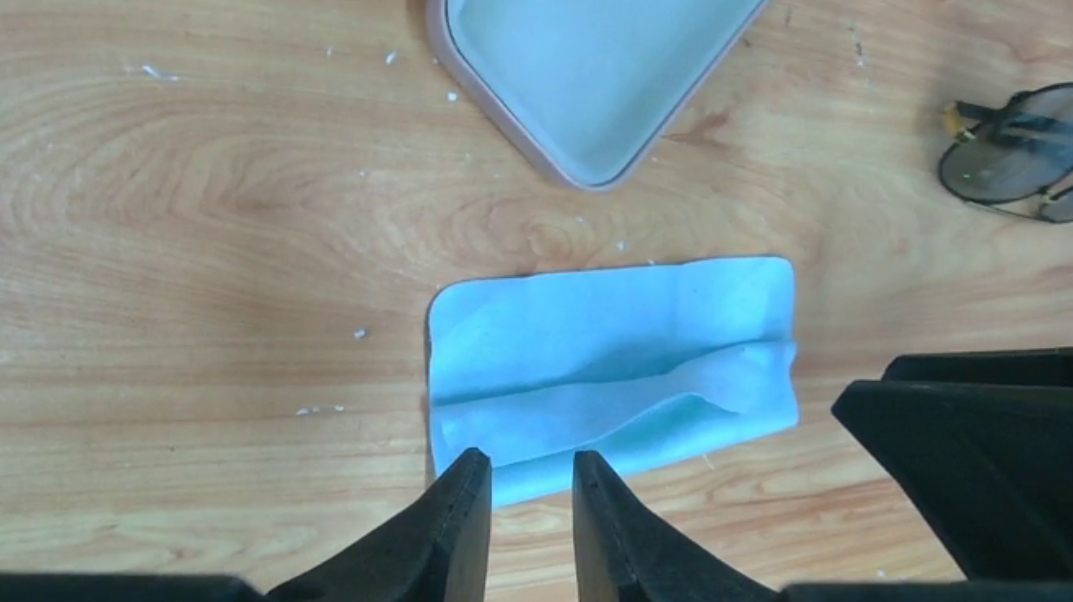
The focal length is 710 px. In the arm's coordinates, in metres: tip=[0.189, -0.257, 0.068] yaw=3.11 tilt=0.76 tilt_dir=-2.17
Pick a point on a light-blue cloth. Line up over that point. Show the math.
Light-blue cloth: at (624, 360)
Spot straight below the gripper: (435, 390)
Error right in the image ~ 0.065 m
Error up in the image ~ 0.003 m
Image right, in the arm's axes = (cos(yaw), sin(yaw)) = (cos(3.11), sin(3.11)) = (-1.000, 0.032)
Image up, in the arm's axes = (-sin(yaw), cos(yaw)) = (-0.032, -1.000)
Move = error right * image right + error up * image up = 0.065 * (-1.000, 0.032) + 0.003 * (-0.032, -1.000) = (-0.065, -0.001) m
New position = tip + move = (0.189, -0.257) + (-0.065, -0.001) = (0.124, -0.258) m
Length of the move = sqrt((-0.065)**2 + (-0.001)**2) = 0.065 m
Lined up already (within 0.02 m)? 0.065 >= 0.02, so no
